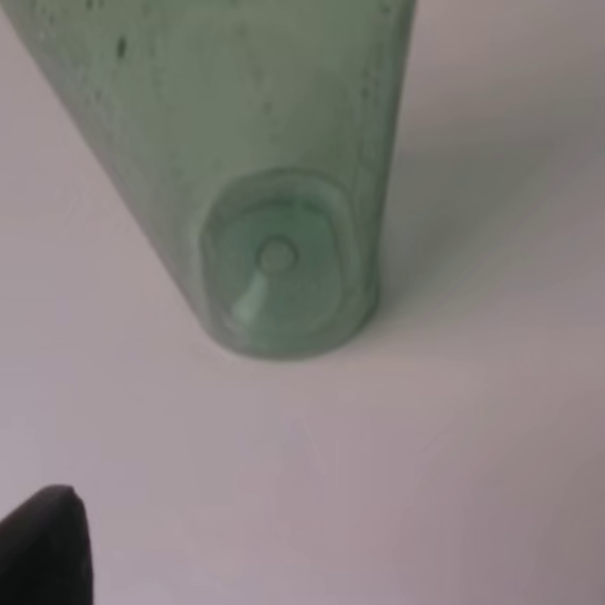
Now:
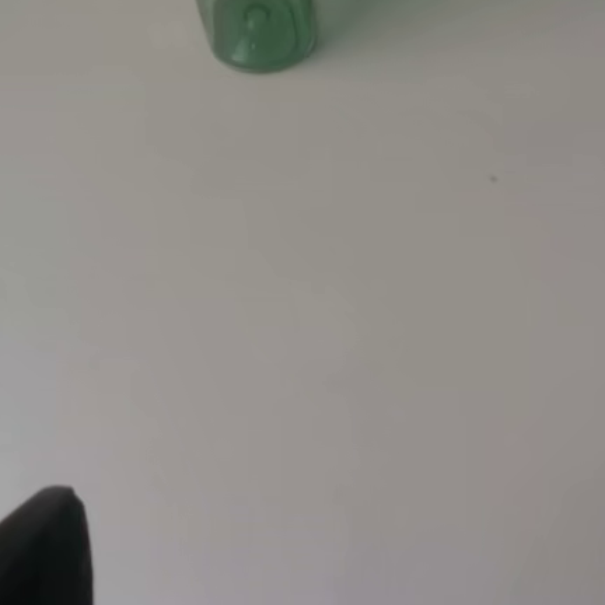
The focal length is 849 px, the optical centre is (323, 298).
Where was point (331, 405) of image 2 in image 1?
out of view
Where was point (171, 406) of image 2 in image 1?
out of view
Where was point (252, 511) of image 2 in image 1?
out of view
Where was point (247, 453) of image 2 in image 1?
out of view
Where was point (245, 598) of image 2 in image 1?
out of view
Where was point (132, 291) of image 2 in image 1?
out of view
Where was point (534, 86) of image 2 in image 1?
out of view
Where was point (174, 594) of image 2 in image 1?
out of view
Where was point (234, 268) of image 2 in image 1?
out of view
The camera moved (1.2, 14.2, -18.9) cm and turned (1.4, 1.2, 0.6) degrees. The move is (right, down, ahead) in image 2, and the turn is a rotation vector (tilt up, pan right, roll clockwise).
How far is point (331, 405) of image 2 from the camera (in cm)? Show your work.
Match in image 1: out of view, so can't triangulate
Depth ≈ 37.9 cm
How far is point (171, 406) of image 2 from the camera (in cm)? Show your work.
Match in image 1: out of view, so can't triangulate
Depth ≈ 38.0 cm
